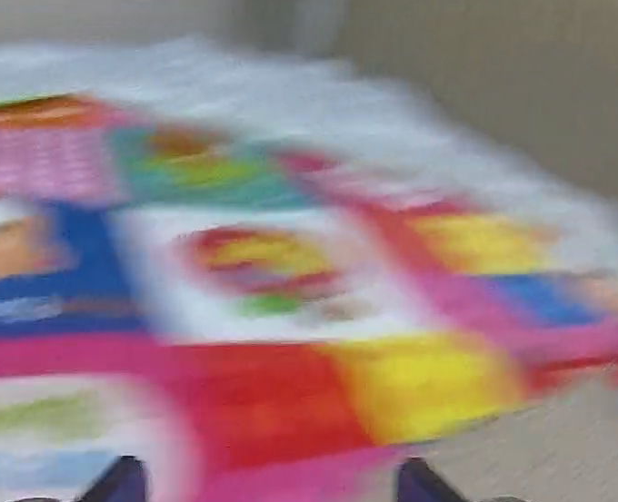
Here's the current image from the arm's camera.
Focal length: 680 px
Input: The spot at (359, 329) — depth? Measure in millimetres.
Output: I'd say 442 mm.
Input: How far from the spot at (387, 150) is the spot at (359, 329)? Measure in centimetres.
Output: That's roughly 44.8 cm.
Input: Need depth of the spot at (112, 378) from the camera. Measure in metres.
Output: Close to 0.331 m.
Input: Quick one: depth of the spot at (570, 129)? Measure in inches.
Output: About 36.1 in.
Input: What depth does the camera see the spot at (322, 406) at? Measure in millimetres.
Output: Depth: 352 mm.
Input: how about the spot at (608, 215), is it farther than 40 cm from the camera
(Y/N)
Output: Y
